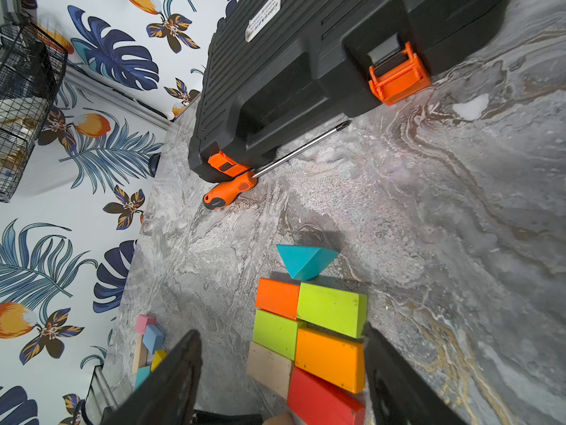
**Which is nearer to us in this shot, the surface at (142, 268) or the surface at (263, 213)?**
The surface at (263, 213)

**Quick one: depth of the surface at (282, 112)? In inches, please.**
11.1 in

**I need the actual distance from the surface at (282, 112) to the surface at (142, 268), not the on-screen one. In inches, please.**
21.4 in

